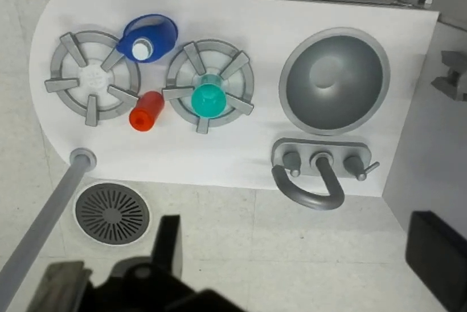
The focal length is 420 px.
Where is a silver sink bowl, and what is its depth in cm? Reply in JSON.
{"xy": [336, 72], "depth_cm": 62.7}
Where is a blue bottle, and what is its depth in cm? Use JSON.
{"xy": [149, 37], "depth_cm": 49.7}
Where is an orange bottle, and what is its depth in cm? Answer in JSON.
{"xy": [144, 114], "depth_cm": 55.0}
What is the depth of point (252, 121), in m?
0.650
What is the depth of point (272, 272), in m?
1.308
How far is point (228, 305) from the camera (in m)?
0.093
